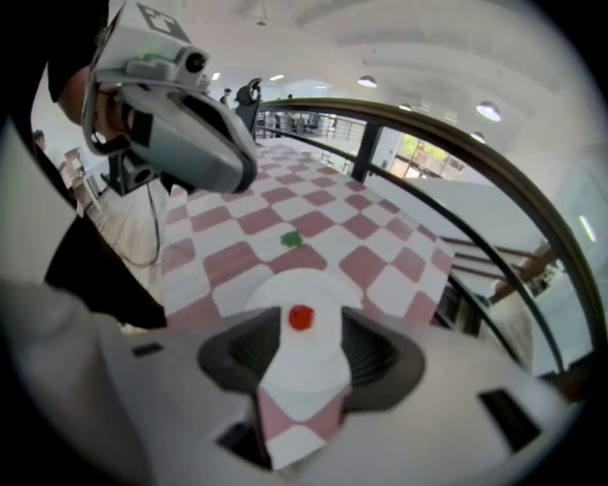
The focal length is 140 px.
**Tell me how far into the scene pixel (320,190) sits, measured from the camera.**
around 16.3 in

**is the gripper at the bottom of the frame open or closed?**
It's open, with a gap between the two fingers.

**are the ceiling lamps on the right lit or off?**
lit

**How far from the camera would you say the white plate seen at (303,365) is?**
around 5.3 in

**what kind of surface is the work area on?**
a red and white checkered tabletop

